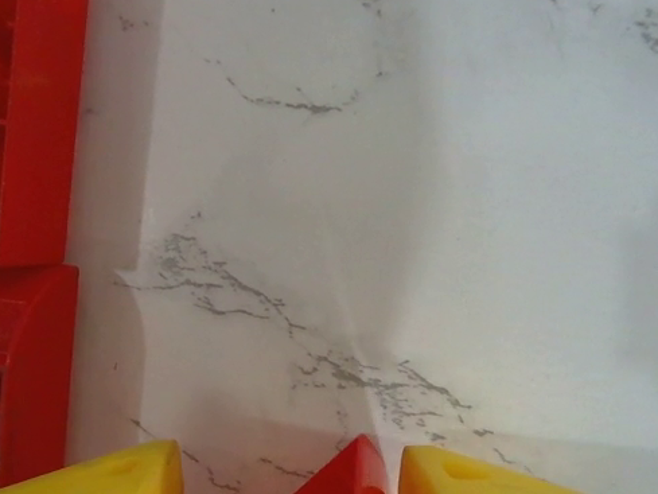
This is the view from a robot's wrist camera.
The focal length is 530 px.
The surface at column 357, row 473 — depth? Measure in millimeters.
91 millimeters
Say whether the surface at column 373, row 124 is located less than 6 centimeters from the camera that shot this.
no
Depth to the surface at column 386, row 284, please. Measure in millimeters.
101 millimeters
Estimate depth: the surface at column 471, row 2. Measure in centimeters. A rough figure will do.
10 centimeters
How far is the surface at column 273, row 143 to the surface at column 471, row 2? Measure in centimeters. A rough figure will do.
4 centimeters
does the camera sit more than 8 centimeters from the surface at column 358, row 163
yes
